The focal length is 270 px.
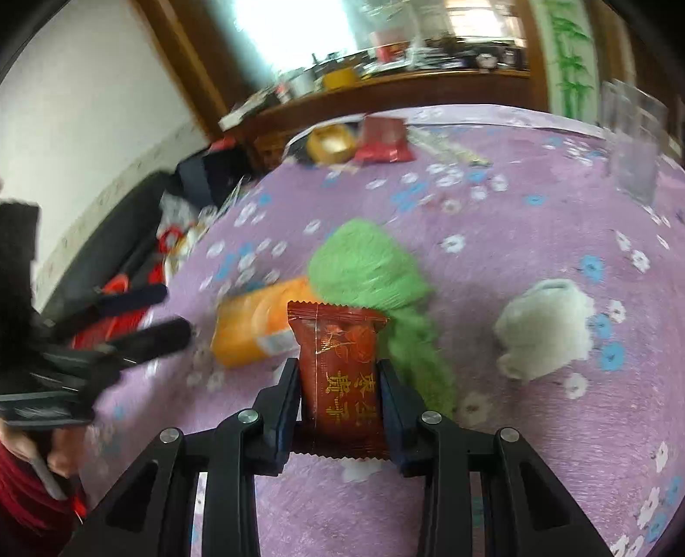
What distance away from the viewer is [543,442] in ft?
0.304

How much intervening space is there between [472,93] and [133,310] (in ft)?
2.505

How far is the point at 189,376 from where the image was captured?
206 mm

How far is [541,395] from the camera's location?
111 mm

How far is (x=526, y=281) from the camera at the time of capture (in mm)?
163

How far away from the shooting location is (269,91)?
2.791 ft

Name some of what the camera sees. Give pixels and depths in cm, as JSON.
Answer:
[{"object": "dark red snack packet", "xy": [336, 369], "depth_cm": 10.3}]

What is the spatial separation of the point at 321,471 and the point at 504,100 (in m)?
0.776

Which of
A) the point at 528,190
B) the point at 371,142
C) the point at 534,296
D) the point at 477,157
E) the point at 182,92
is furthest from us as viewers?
the point at 182,92

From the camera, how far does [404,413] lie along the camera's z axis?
0.078 m

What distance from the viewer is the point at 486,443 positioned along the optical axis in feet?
0.207

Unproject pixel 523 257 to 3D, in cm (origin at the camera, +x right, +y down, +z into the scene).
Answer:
(14.5, -1.9, 17.7)

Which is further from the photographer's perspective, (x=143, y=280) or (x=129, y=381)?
(x=143, y=280)

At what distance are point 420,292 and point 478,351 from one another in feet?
0.179

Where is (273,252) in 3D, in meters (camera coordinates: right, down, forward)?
(-0.076, -0.029, 0.287)

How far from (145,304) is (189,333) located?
0.266ft

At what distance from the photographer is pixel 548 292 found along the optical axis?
10.2 centimetres

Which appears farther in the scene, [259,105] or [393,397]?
[259,105]
